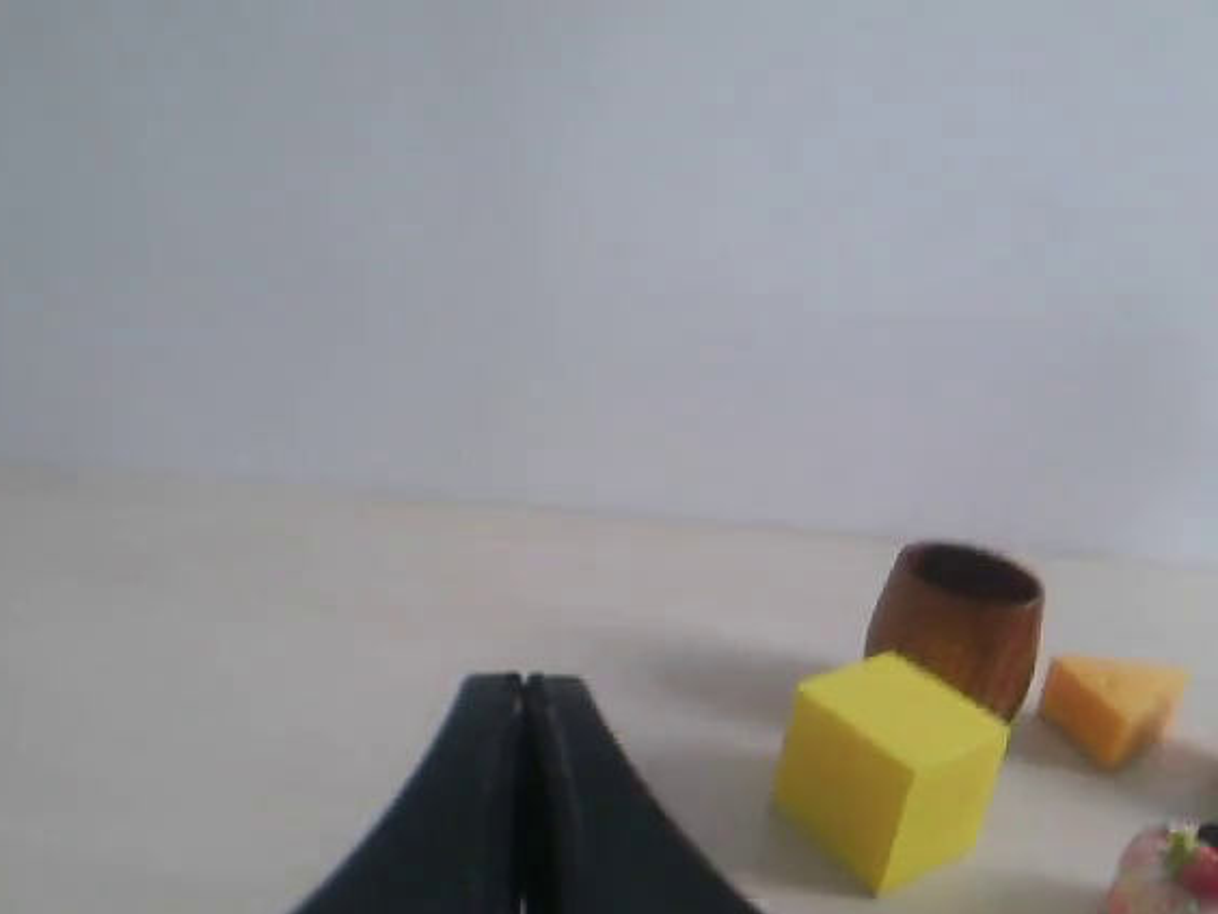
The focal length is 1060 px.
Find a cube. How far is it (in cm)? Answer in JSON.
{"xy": [888, 765], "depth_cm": 39.6}
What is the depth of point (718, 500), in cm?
70.1
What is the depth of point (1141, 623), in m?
0.64
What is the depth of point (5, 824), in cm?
40.5
